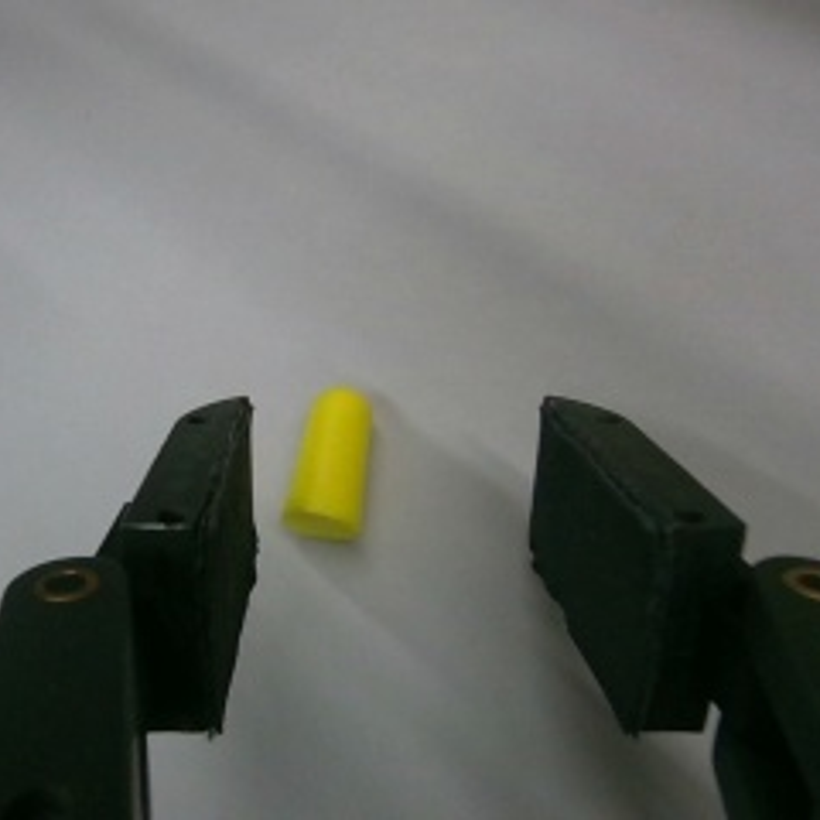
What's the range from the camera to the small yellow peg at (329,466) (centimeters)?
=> 11.7 centimeters
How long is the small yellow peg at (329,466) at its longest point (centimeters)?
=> 2.5 centimeters
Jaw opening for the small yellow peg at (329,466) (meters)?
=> 0.011 meters
